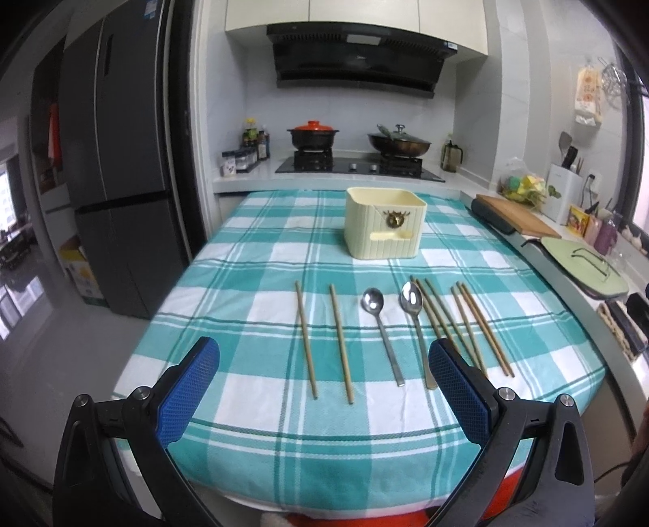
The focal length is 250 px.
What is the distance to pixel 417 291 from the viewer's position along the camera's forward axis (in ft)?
1.321

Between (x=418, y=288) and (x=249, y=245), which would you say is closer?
(x=418, y=288)

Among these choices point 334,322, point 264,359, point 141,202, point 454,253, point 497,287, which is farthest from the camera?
point 141,202

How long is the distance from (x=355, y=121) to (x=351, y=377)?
4.523 feet

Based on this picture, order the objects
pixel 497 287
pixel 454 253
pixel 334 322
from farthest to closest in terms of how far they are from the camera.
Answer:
pixel 454 253 → pixel 497 287 → pixel 334 322

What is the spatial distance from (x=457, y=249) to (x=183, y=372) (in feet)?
2.096

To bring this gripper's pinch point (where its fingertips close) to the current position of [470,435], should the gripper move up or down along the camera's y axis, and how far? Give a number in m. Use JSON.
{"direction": "down", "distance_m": 0.025}

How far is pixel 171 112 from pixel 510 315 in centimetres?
116.3

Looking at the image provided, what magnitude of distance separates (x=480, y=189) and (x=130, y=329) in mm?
2103

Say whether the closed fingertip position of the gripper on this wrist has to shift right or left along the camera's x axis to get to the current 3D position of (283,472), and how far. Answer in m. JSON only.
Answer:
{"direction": "left", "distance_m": 0.038}

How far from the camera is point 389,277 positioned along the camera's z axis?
471mm

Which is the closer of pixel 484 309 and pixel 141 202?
pixel 484 309

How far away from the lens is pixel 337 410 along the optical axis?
0.822ft

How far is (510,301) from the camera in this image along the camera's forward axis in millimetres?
400

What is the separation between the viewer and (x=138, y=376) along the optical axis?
0.841 ft

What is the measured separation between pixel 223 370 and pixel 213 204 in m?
0.800

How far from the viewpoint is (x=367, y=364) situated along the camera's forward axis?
307 millimetres

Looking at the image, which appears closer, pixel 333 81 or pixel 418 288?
pixel 418 288

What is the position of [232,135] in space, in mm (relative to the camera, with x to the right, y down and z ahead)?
(-433, -641, 1028)

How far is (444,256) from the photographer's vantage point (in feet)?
1.788

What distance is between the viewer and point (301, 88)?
114.2 centimetres

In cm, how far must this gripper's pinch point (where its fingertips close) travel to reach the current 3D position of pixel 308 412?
17.3

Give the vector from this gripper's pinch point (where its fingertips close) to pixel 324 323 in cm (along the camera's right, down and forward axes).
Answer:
(0.4, 4.8, 24.0)

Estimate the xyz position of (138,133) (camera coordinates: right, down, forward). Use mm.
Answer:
(-748, -548, 699)

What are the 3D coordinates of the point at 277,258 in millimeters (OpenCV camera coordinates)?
(-95, -22, 521)

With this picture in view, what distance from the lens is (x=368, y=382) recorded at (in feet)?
0.927

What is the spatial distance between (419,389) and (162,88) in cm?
114.2
